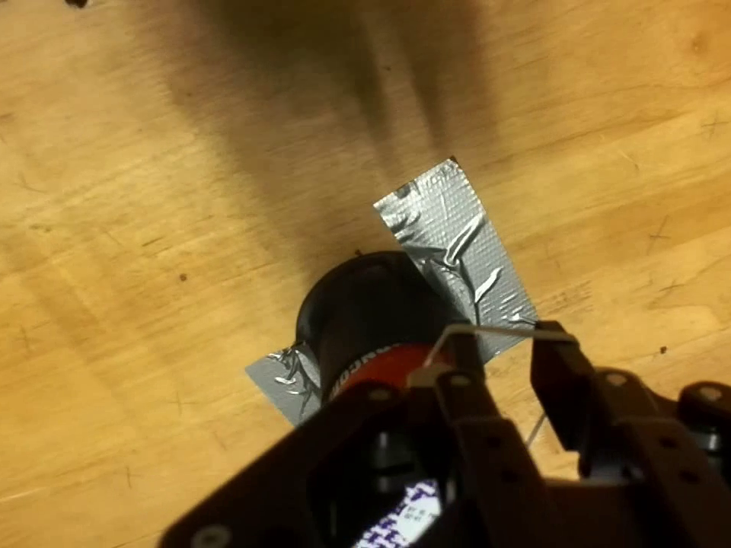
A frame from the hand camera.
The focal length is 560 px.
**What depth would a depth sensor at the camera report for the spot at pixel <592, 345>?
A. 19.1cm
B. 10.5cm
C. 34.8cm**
C. 34.8cm

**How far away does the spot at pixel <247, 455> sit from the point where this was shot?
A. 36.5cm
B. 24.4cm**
A. 36.5cm

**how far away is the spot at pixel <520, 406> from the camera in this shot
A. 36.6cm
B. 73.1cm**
A. 36.6cm

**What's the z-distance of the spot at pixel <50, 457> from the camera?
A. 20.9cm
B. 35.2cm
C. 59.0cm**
B. 35.2cm

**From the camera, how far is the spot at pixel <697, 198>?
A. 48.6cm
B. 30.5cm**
B. 30.5cm

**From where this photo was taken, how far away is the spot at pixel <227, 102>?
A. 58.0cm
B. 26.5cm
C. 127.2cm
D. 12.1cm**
B. 26.5cm

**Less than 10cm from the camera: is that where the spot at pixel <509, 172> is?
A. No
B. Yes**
A. No

